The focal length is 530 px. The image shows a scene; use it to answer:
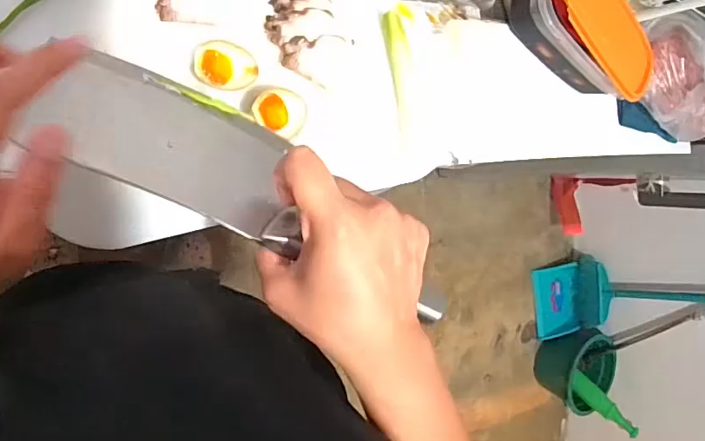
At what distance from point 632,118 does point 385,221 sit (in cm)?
54.4

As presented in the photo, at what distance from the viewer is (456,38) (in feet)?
1.674

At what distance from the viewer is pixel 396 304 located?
27.9 centimetres

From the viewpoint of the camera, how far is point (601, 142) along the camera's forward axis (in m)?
0.624

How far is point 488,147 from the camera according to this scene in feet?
1.740

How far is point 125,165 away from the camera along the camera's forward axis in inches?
10.46

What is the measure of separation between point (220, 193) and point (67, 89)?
4.14 inches

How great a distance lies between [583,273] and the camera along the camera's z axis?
5.630 ft

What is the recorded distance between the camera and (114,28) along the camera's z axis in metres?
0.350

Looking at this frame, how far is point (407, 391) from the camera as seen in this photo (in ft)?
0.932

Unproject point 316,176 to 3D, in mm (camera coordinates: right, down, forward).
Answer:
(-18, -22, 267)

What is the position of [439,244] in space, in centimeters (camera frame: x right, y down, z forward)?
(27.2, 6.9, 163.3)

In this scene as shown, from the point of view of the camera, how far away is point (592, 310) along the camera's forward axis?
170.0 centimetres

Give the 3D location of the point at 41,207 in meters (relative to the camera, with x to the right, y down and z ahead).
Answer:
(-0.120, -0.008, 0.183)
